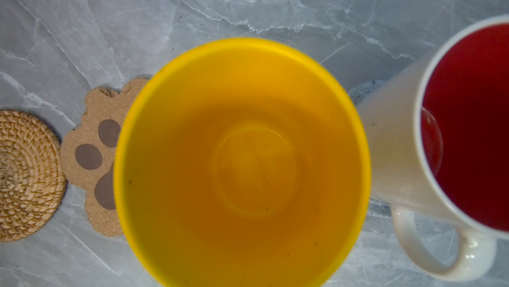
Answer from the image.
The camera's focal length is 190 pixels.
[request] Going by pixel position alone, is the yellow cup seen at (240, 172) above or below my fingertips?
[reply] The yellow cup seen at (240, 172) appears above the fingertips in the picture.
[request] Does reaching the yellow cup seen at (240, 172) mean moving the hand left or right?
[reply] Left, judging by the image.
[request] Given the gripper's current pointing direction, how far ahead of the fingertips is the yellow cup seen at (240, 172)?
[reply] That'd be 2.5 in.
